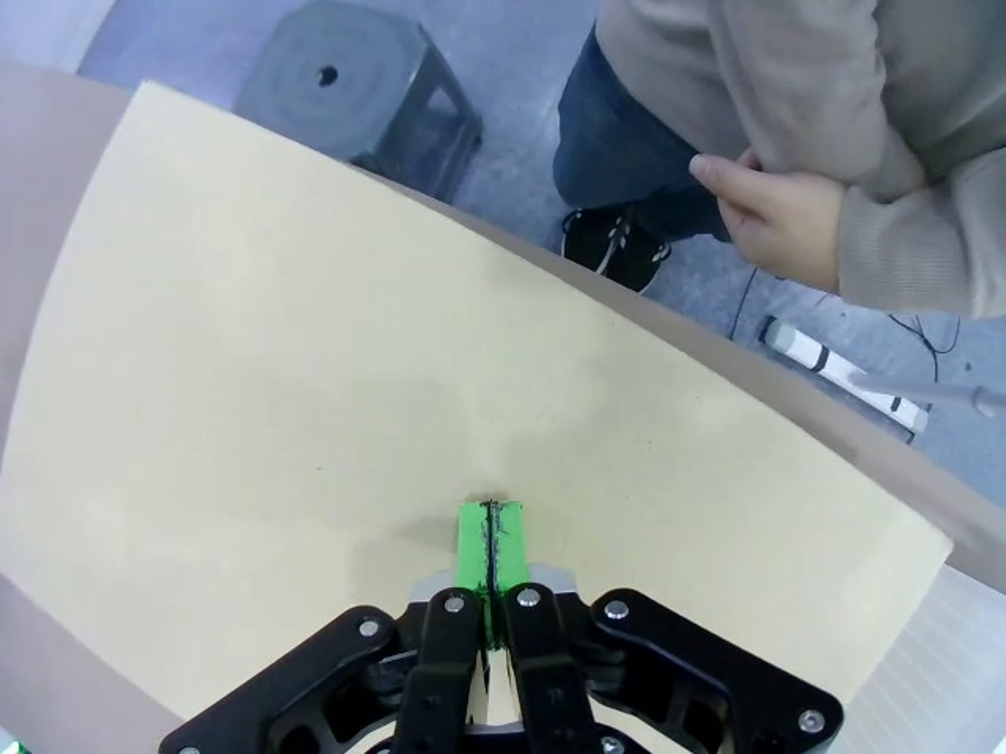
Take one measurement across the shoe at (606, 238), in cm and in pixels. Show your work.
True size ≈ 20.0 cm
Edges: (564, 218), (659, 264)
Apparent size = √((659 − 564)² + (264 − 218)²) = 106 px
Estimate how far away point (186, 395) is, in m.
0.15
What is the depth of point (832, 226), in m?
0.24
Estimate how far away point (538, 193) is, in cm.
114.6
